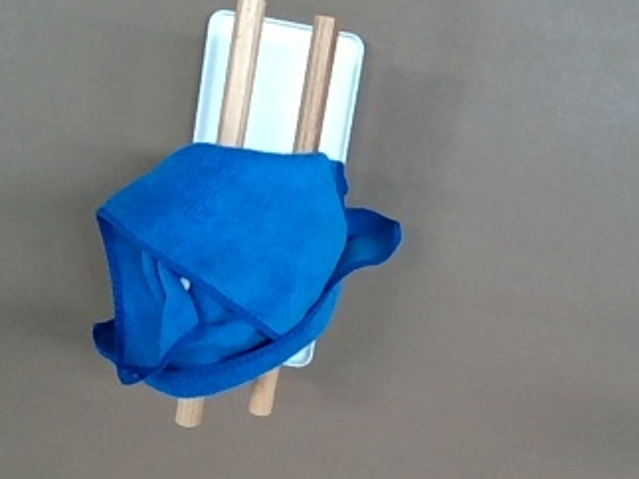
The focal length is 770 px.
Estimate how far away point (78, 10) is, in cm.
51.6
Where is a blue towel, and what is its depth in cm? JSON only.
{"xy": [232, 246], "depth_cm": 40.9}
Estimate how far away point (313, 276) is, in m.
0.45
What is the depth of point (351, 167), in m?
0.55
